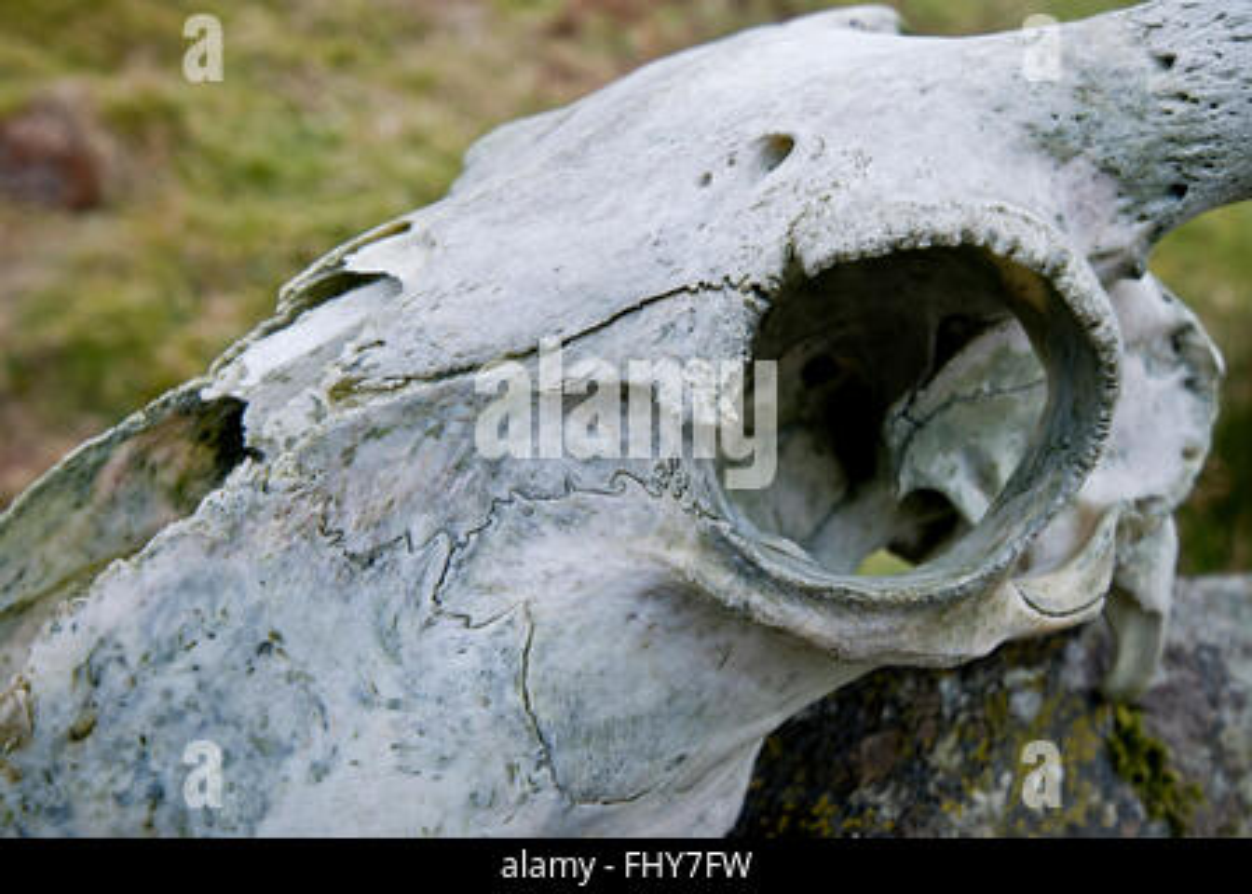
> Please work out how wide the eye socket rim is. Round it.
4 centimeters
> Guess how far the eye socket rim is from the lens. Round it.
21 centimeters
